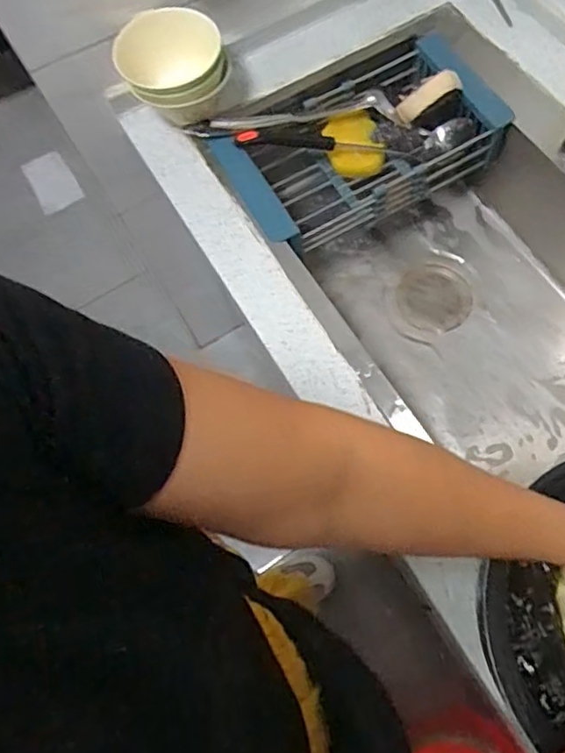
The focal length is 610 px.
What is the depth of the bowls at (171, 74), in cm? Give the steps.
Edge pixels: (175, 6), (176, 126)
Actual span ~ 15.1 cm
Span in pixels = sqrt((176 - 175)**2 + (126 - 6)**2) = 120 px
Distance = focal length * actual span / span in pixels = 610 * 15.1 / 120 = 76.8 cm
